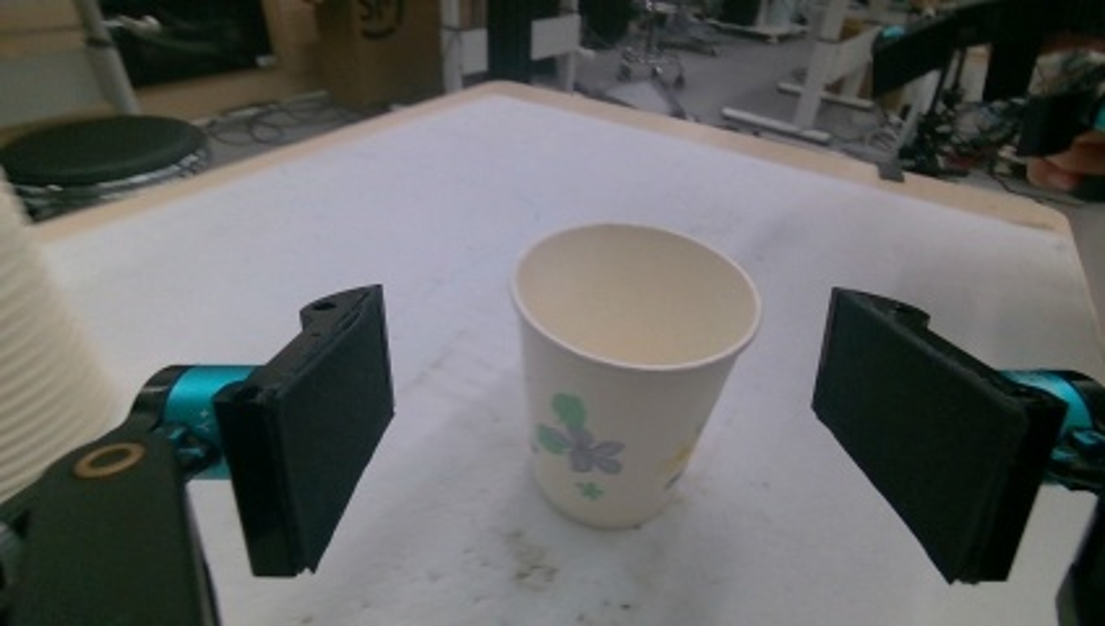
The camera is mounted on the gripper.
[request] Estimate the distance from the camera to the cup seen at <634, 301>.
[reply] 19.5cm
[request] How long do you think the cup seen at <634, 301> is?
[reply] 9.7cm
